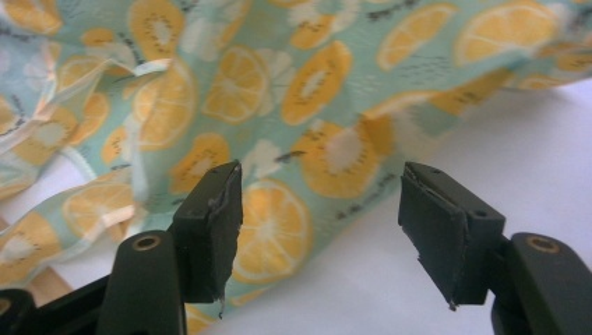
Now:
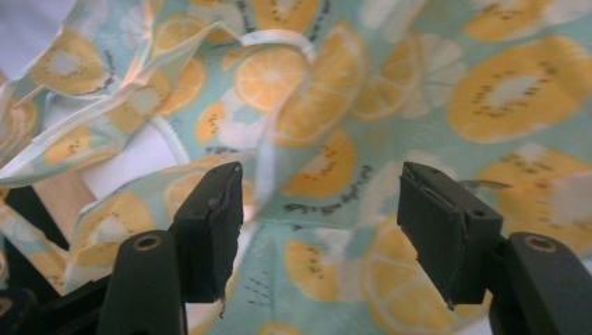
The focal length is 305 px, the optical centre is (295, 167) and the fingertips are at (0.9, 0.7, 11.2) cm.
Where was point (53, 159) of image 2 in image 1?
out of view
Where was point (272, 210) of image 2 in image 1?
[155, 205]
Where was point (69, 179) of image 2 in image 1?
out of view
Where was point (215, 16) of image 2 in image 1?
[110, 53]
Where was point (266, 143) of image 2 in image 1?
[135, 151]
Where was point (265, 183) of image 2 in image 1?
[140, 183]
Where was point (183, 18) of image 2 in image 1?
[83, 59]
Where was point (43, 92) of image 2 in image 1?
out of view
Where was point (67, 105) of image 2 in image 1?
out of view
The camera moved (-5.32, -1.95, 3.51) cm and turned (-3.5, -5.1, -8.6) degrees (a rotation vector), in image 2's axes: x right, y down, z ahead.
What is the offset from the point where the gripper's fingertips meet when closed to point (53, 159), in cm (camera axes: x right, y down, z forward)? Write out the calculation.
In image 1: out of view, so can't triangulate
Depth ≈ 17.1 cm
Right of the camera = (x - centre x) · depth / focal length = (53 - 295) · 17.1 / 305 = -13.6 cm
Down from the camera = (y - centre y) · depth / focal length = (159 - 167) · 17.1 / 305 = -0.4 cm
From the fingertips = (right, down, depth) - fingertips = (-13.6, -0.4, 17.1) - (0.9, 0.7, 11.2) = (-14.5, -1.1, 5.9) cm
Between the fingers? no
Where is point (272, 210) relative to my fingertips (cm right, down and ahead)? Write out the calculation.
In image 1: (155, 205)
Lens distortion: small
With the camera's turn undone = (155, 205) rotated by (3.5, 5.1, 8.6) degrees = (184, 167)
Shift in x = 184 - 272 = -88 px
Pixels from centre = 184 - 295 = -111 px
Depth = (focal length · move right - pixels from centre · move ahead) / shift = (305 · (-5.32) - (-111) · 3.51) / (-88) = (-1622.6 - (-389.61)) / (-88) = -1232.99 / (-88) = 14.0 cm
Right of the camera = (x - centre x) · depth / focal length = (272 - 295) · 14.0 / 305 = -1.1 cm
Down from the camera = (y - centre y) · depth / focal length = (210 - 167) · 14.0 / 305 = 2.0 cm
From the fingertips = (right, down, depth) - fingertips = (-1.1, 2.0, 14.0) - (0.9, 0.7, 11.2) = (-2.0, 1.3, 2.8) cm
Between the fingers? no
